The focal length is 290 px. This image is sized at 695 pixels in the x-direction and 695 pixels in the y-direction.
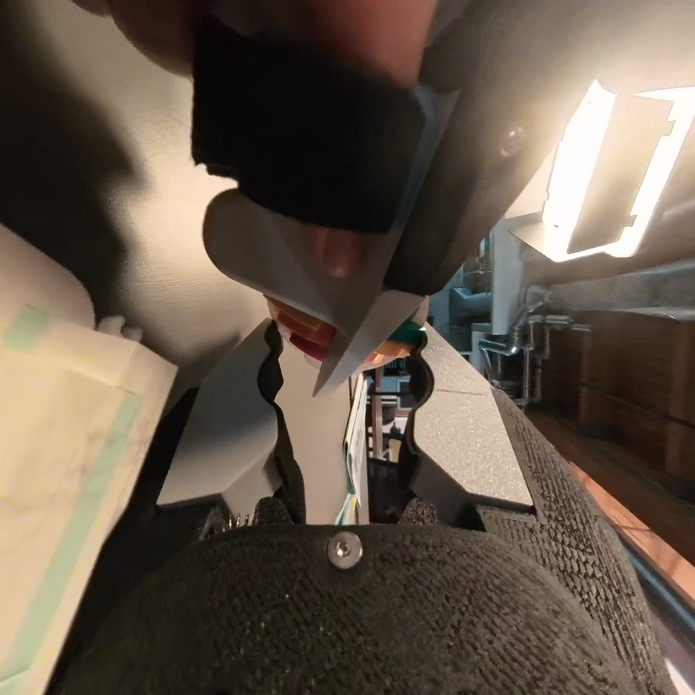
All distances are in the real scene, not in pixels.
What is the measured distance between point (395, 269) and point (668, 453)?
3.787 metres

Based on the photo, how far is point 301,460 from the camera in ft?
0.730

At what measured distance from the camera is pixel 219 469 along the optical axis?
6.8 cm

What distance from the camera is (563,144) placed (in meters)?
0.549

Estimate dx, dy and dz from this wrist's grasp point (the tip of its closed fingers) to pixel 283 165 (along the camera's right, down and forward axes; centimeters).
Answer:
(-1.1, -1.8, -10.2)

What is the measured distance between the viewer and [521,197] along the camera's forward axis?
0.616m

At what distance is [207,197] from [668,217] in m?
3.232

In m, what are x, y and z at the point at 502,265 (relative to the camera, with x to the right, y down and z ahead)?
(2.491, -1.314, 4.693)

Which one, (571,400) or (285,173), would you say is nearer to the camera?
(285,173)

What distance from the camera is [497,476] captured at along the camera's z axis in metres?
0.066

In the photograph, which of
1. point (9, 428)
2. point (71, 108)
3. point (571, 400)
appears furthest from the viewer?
point (571, 400)

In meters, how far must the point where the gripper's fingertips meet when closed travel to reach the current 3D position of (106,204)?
0.102

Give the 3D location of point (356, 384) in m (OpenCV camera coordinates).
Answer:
(0.015, 0.064, 0.503)

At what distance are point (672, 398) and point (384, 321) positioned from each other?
3.666 meters

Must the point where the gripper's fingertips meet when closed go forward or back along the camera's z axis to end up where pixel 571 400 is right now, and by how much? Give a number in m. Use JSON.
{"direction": "forward", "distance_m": 3.877}

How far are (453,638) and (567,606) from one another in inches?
0.74

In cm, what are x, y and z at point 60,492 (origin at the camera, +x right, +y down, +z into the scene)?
(-4.2, 2.1, 4.3)

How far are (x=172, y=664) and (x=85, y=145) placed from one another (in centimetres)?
10.7

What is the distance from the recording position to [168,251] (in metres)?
0.098

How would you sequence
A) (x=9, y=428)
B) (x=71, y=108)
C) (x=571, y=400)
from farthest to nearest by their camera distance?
(x=571, y=400) > (x=71, y=108) > (x=9, y=428)

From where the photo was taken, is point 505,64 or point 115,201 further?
point 115,201

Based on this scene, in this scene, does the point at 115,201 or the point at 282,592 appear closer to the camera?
the point at 282,592

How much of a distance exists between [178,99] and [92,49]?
0.033m

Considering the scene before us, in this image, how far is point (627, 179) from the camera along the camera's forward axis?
1.215 ft

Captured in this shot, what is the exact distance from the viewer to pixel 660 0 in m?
0.096

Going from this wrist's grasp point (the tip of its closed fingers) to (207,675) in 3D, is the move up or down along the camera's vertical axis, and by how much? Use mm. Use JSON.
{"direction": "down", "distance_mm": 56}

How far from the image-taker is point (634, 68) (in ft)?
0.438
